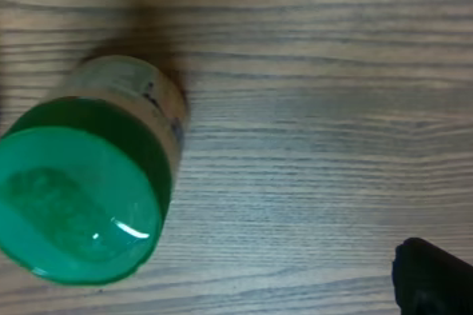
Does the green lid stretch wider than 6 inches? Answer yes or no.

no

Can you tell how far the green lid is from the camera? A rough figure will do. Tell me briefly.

About 6 inches from the camera.

